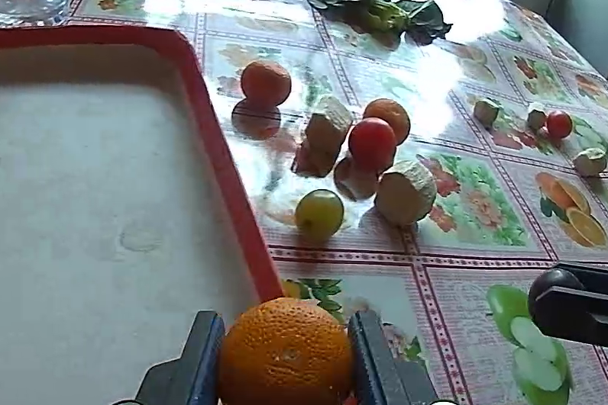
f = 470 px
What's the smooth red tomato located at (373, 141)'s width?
3.2 cm.
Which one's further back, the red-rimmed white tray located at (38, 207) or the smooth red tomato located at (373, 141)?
The smooth red tomato.
